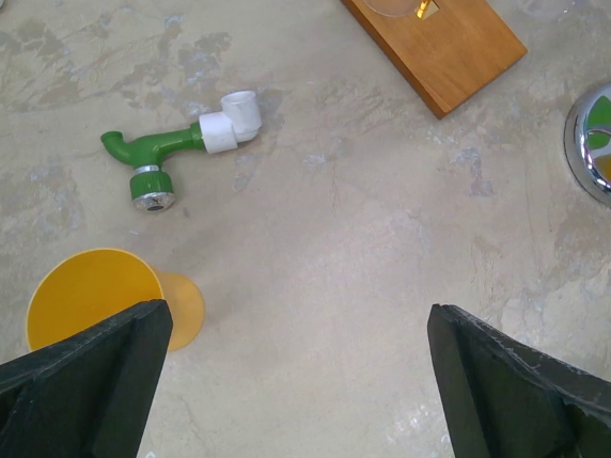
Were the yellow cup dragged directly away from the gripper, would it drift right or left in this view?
Left
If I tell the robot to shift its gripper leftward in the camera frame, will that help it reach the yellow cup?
Yes
